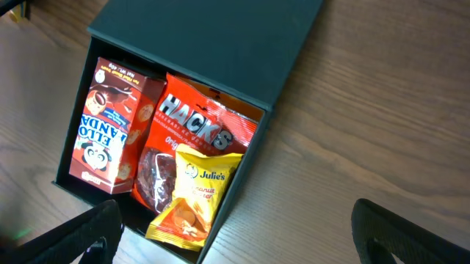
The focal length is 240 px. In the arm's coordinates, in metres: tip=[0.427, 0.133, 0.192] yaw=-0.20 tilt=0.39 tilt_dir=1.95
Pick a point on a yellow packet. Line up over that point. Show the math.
Yellow packet: pixel (180, 226)
Going straight down, the gripper lands at: (270, 142)
Gap right in the picture ≈ -0.082 m
Gap up in the picture ≈ -0.078 m
Picture right, in the arm's axes = (cos(yaw), sin(yaw)) = (cos(-0.20), sin(-0.20)) = (0.980, -0.199)
Picture up, in the arm's axes = (-sin(yaw), cos(yaw)) = (0.199, 0.980)
Move = gap right · picture right + gap up · picture up = -0.082 · (0.980, -0.199) + (-0.078) · (0.199, 0.980) = (-0.096, -0.060) m
Goal = tip + move = (0.427, 0.133) + (-0.096, -0.060) = (0.331, 0.073) m
Length of the move = √((-0.096)² + (-0.060)²) = 0.113 m
Lined up before the move (within 0.02 m)? 0.113 ≥ 0.02, so no
